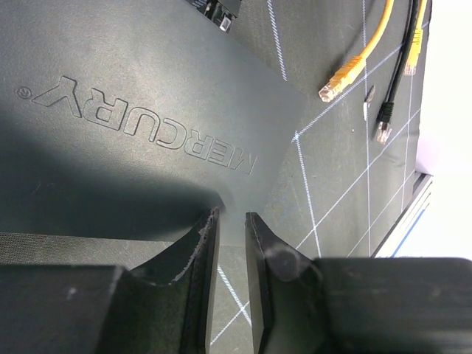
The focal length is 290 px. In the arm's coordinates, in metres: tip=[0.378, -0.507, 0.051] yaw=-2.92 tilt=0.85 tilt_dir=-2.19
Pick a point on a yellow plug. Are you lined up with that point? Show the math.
Yellow plug: at (344, 77)
Where the gripper would land if it went straight down: (221, 209)
Error right in the image: about 0.120 m
Error up in the image: about 0.066 m
Image right, in the arm's axes = (cos(yaw), sin(yaw)) = (cos(-2.92), sin(-2.92)) = (-0.976, -0.220)
Image up, in the arm's axes = (-sin(yaw), cos(yaw)) = (0.220, -0.976)
Move = error right * image right + error up * image up = 0.120 * (-0.976, -0.220) + 0.066 * (0.220, -0.976) = (-0.103, -0.091) m
New position = tip + move = (0.378, -0.507) + (-0.103, -0.091) = (0.275, -0.598) m
Length of the move = sqrt((-0.103)^2 + (-0.091)^2) = 0.137 m
Lined up (within 0.02 m)? 0.137 >= 0.02, so no
